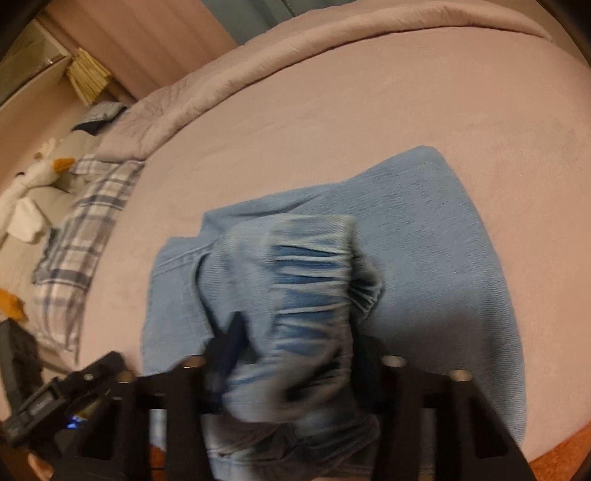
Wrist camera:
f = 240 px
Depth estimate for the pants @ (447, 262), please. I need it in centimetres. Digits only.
9.8
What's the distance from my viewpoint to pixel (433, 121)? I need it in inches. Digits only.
6.4
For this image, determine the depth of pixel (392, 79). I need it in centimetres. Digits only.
23.2
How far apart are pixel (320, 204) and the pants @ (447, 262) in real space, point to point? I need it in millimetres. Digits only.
80
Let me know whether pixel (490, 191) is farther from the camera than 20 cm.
no
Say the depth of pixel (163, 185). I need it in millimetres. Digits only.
417
